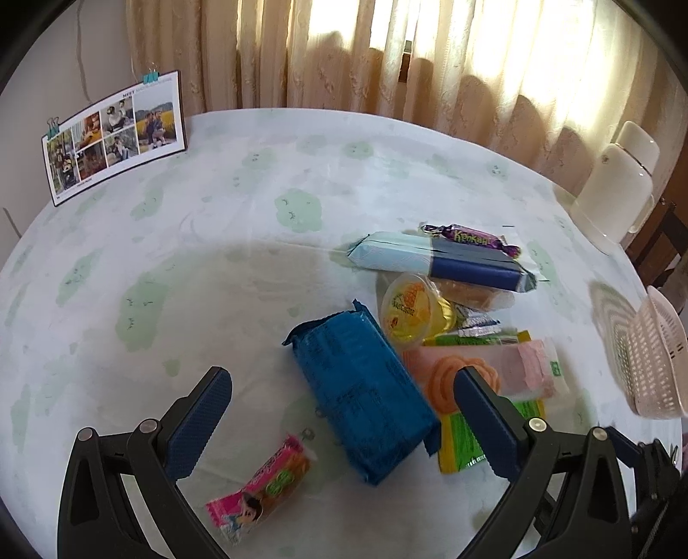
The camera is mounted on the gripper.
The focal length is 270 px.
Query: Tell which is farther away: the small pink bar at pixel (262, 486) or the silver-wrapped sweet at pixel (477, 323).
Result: silver-wrapped sweet
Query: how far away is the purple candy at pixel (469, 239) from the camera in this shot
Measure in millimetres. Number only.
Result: 189
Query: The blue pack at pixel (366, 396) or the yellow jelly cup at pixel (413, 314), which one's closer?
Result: blue pack
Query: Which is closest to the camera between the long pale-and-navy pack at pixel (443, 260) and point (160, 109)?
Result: long pale-and-navy pack at pixel (443, 260)
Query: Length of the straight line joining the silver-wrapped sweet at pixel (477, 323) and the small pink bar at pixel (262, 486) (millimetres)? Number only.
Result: 159
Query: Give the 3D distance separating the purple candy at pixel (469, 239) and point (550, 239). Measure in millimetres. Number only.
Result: 196
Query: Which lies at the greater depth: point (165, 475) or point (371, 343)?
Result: point (371, 343)
